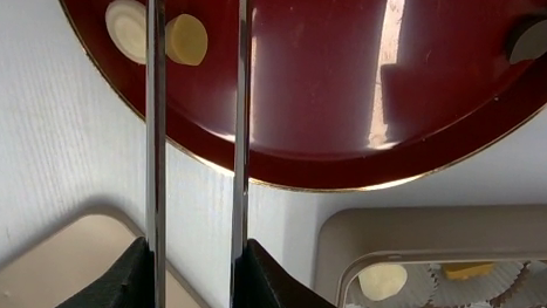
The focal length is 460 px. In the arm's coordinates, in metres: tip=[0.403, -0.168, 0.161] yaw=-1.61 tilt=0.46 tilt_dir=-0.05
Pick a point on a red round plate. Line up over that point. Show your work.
Red round plate: at (388, 8)
Where the gripper would land: (197, 136)
Offset right in the image ≈ 0.102 m
Offset up in the image ≈ 0.069 m
Image right, in the arm's axes = (cos(yaw), sin(yaw)) = (cos(-1.61), sin(-1.61)) = (-0.039, -0.999)
Image up, in the arm's axes = (-sin(yaw), cos(yaw)) = (0.999, -0.039)
Move = offset right * image right + offset up * image up = 0.102 * (-0.039, -0.999) + 0.069 * (0.999, -0.039) = (0.065, -0.105) m
New position = tip + move = (0.403, -0.168) + (0.065, -0.105) = (0.468, -0.273) m
Length of the move = sqrt(0.065^2 + (-0.105)^2) = 0.123 m
Lined up before the move (within 0.02 m)? 0.123 >= 0.02, so no
